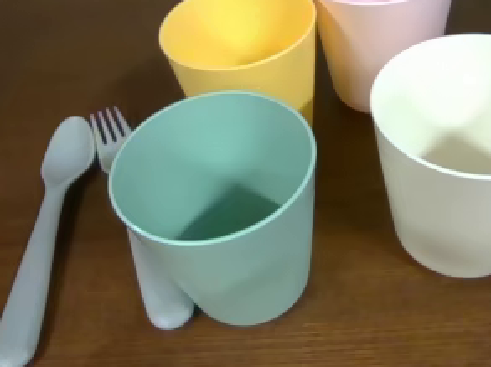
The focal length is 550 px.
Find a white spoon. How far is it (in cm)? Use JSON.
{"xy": [71, 149], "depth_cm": 33.2}
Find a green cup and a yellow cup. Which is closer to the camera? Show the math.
Green cup: pixel (211, 173), depth ≈ 25.1 cm
Yellow cup: pixel (238, 29), depth ≈ 29.8 cm
Comparison: 25.1 < 29.8
Answer: green cup
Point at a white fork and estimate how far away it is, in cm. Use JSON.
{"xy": [168, 302], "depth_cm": 25.2}
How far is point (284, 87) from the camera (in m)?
0.251
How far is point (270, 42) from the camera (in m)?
0.297
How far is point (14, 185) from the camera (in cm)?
33.6
